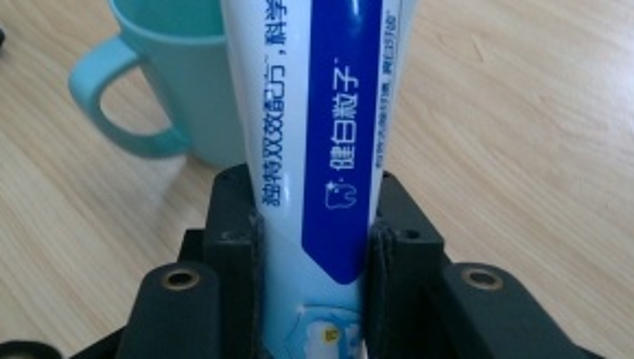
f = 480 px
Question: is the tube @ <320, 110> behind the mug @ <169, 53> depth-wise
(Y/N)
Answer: N.

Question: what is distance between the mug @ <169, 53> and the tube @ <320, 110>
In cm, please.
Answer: 11.8 cm.

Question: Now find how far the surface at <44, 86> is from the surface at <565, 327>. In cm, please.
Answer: 30.9 cm.

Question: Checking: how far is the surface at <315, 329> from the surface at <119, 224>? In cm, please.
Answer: 19.0 cm.

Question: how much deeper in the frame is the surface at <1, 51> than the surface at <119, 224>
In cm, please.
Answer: 5.8 cm.

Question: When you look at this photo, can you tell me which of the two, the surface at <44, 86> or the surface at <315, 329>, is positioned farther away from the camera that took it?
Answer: The surface at <44, 86>.

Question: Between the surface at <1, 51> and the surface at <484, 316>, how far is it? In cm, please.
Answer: 34.2 cm.

